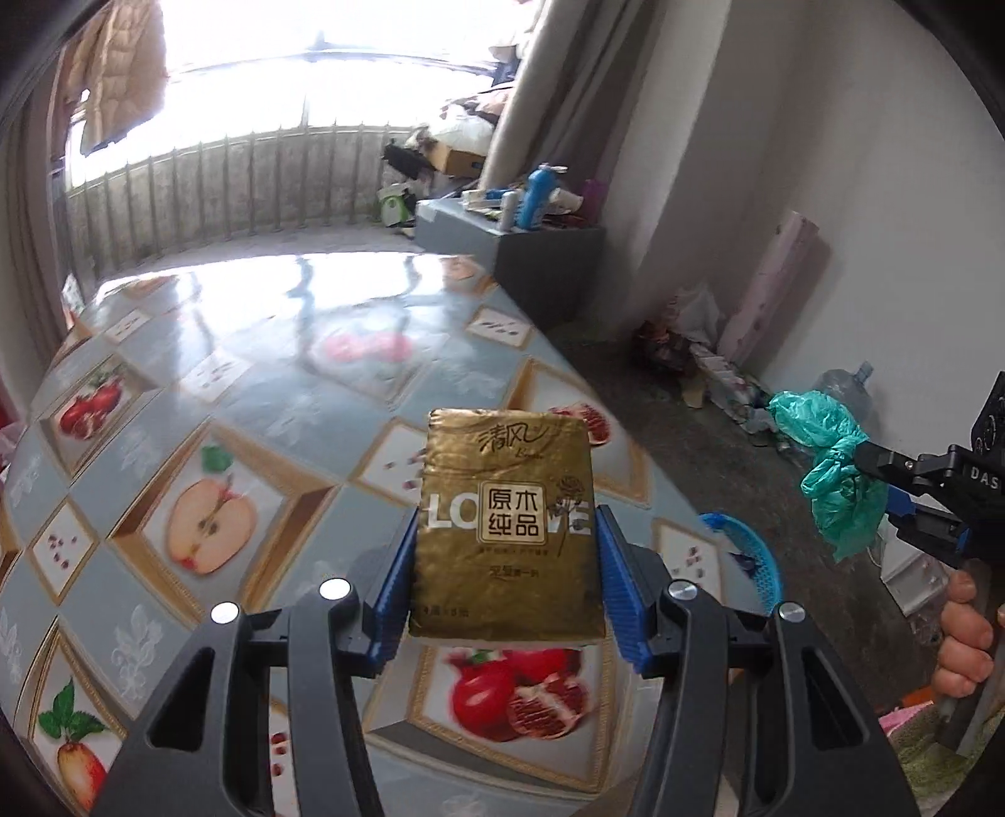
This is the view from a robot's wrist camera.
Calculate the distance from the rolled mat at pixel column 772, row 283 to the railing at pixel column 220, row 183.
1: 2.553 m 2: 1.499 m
1
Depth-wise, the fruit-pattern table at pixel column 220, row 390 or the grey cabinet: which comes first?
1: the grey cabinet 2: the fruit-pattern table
2
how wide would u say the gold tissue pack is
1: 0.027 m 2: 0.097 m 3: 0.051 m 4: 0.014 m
3
